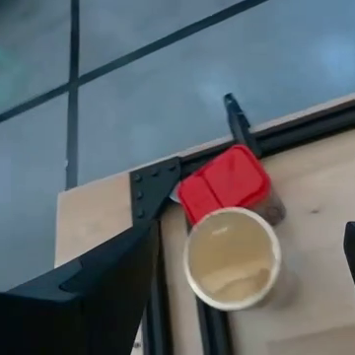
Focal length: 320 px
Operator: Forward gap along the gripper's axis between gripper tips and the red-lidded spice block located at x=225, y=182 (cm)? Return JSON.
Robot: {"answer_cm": 12.3}
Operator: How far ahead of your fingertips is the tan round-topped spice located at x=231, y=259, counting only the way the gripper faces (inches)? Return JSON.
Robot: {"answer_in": 2.5}
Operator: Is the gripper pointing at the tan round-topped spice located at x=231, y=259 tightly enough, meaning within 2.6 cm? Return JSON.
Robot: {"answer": false}
